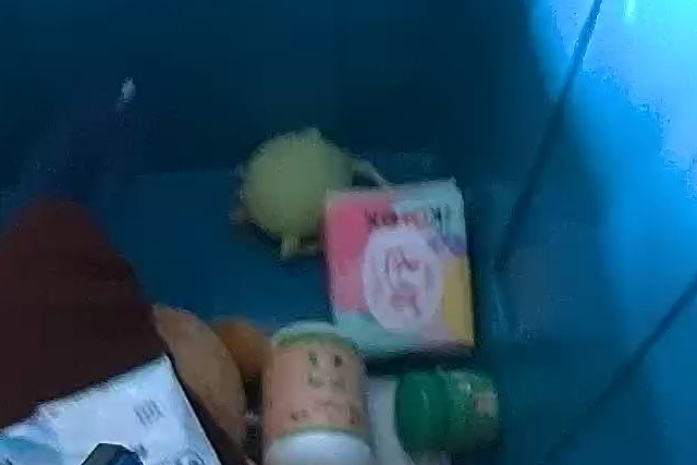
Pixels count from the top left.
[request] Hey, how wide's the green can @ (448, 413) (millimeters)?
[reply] 47
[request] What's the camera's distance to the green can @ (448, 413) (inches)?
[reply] 11.6
